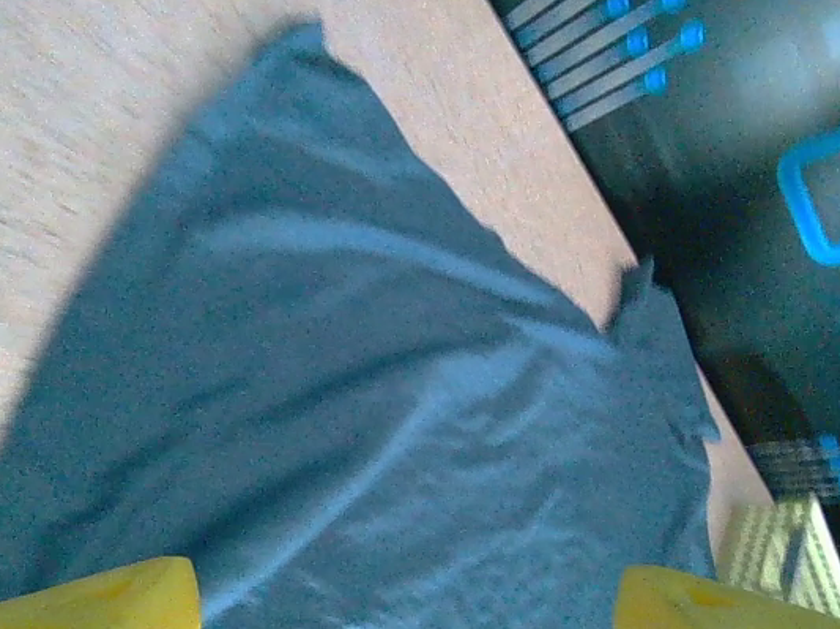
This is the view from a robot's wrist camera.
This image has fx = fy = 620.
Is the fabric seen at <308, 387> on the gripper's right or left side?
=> Left.
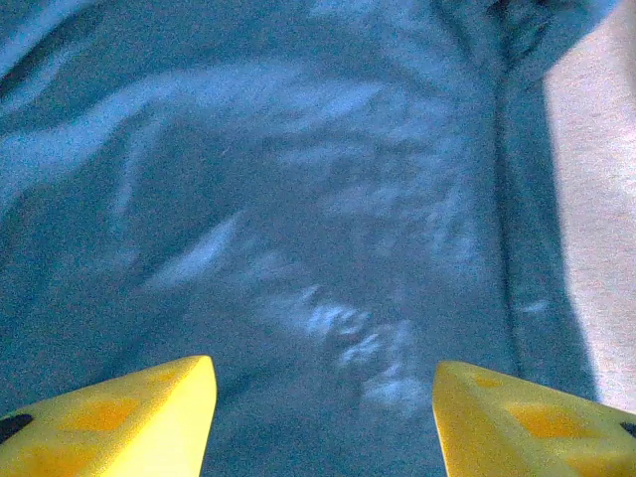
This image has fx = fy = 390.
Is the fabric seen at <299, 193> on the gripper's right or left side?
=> Left.
